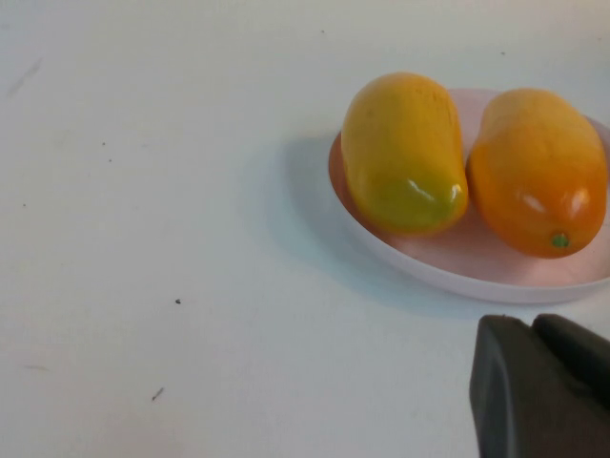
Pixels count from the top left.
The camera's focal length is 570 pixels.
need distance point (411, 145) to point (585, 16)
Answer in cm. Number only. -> 34.0
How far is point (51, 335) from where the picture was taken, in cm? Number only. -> 27.4
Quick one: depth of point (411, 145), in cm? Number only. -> 28.0
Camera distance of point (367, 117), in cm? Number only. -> 30.4
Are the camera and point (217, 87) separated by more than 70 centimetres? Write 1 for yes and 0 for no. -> 0
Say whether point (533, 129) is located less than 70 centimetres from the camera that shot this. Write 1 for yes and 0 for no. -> 1
